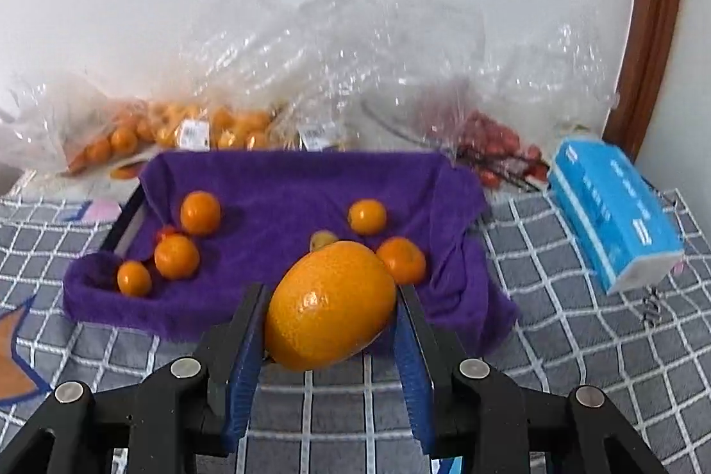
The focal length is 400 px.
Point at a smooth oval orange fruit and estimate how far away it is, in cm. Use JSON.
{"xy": [334, 299], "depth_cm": 10.0}
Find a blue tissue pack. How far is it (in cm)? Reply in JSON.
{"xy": [630, 242], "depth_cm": 25.9}
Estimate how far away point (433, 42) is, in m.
0.33
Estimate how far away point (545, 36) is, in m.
0.42
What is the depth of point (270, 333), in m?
0.10
